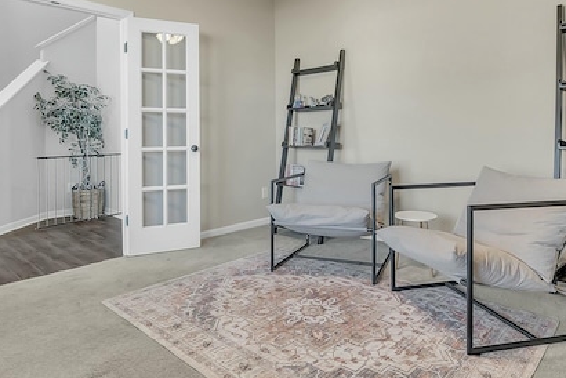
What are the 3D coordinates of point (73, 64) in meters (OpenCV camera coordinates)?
(-2.93, -1.77, 5.76)

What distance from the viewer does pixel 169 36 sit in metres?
3.63

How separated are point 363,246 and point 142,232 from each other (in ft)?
6.38

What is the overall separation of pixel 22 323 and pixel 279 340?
1416mm

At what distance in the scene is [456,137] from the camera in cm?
319

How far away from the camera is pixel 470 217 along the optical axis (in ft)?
5.90

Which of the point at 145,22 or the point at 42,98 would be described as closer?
the point at 145,22

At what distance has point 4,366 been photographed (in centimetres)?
192

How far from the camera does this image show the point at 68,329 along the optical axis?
2262 mm

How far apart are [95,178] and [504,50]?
201 inches

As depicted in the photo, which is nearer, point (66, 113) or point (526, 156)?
point (526, 156)

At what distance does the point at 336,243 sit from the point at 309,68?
1.82m

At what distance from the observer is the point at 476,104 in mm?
3052

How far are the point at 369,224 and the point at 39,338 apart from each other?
79.2 inches

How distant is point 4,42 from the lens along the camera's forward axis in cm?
630

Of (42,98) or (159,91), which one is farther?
(42,98)

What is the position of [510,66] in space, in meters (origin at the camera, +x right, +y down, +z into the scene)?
(1.67, -0.90, 2.86)

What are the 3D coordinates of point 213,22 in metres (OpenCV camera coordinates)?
(-0.69, -1.68, 4.02)

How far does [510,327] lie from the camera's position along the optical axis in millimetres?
2112

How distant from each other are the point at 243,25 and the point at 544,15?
2.81 metres

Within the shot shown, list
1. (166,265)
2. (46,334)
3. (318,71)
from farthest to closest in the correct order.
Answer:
1. (318,71)
2. (166,265)
3. (46,334)

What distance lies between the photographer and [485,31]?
2.97 metres

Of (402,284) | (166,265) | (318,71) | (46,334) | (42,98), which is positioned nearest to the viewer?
(46,334)
